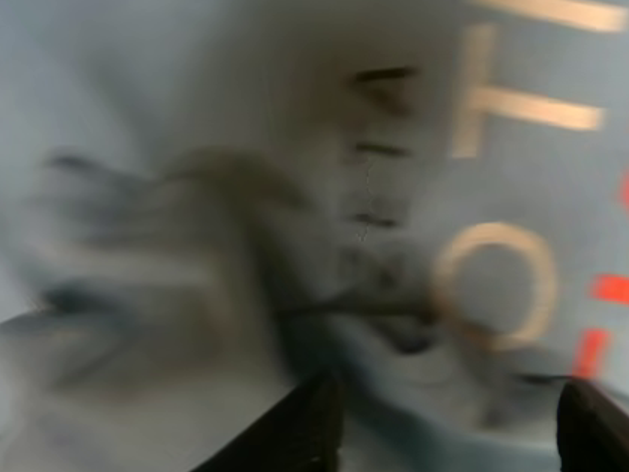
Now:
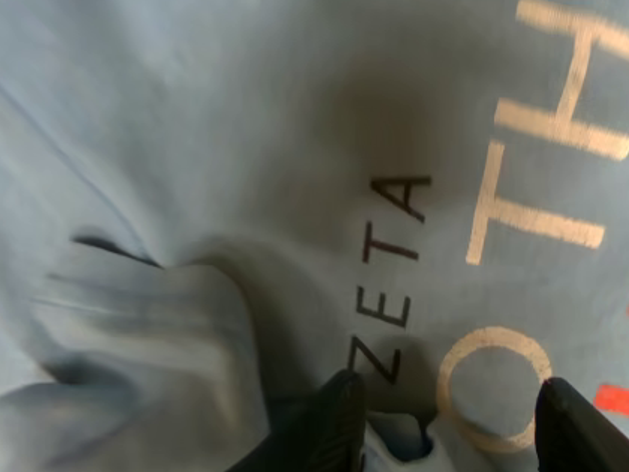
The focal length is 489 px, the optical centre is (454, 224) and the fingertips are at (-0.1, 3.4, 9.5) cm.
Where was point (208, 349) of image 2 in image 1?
[203, 261]
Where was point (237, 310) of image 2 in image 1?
[227, 222]
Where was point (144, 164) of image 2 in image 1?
[114, 73]
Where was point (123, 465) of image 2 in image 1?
[126, 378]
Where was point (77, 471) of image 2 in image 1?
[82, 388]
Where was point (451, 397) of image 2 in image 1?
[450, 297]
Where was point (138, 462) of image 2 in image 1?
[140, 373]
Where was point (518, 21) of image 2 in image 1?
out of view
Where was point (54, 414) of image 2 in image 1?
[54, 339]
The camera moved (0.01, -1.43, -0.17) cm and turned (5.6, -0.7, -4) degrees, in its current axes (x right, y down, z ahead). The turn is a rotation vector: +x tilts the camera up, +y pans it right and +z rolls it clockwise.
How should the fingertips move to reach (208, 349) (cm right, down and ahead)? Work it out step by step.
Match in image 1: (203, 261)
Lens distortion: small
With the camera's turn undone = (203, 261) rotated by (-5.6, 0.7, 4) degrees = (204, 292)
Disparity in y = 292 - 349 = -57 px
Pixels from centre = 292 - 224 = 68 px
Depth = (focal length * move down - pixels from centre * move ahead) / disparity = (489 * (-1.43) - 68 * (-0.17)) / (-57) = (-699.27 - (-11.56)) / (-57) = -687.71 / (-57) = 12.1 cm
Right of the camera = (x - centre x) * depth / focal length = (208 - 454) * 12.1 / 489 = -6.1 cm
Down from the camera = (y - centre y) * depth / focal length = (349 - 224) * 12.1 / 489 = 3.1 cm
From the fingertips = (right, down, depth) - fingertips = (-6.1, 3.1, 12.1) - (-0.1, 3.4, 9.5) = (-6.0, -0.3, 2.6) cm
Between the fingers? no
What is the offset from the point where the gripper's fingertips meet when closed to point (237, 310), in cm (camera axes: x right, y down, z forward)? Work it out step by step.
Match in image 1: (227, 222)
Lens distortion: small
With the camera's turn undone = (227, 222) rotated by (-5.6, 0.7, 4) degrees = (233, 254)
Disparity in y = 254 - 310 = -56 px
Pixels from centre = 254 - 224 = 30 px
Depth = (focal length * move down - pixels from centre * move ahead) / disparity = (489 * (-1.43) - 30 * (-0.17)) / (-56) = (-699.27 - (-5.1)) / (-56) = -694.17 / (-56) = 12.4 cm
Right of the camera = (x - centre x) * depth / focal length = (237 - 454) * 12.4 / 489 = -5.5 cm
Down from the camera = (y - centre y) * depth / focal length = (310 - 224) * 12.4 / 489 = 2.2 cm
From the fingertips = (right, down, depth) - fingertips = (-5.5, 2.2, 12.4) - (-0.1, 3.4, 9.5) = (-5.4, -1.2, 2.9) cm
Between the fingers? no
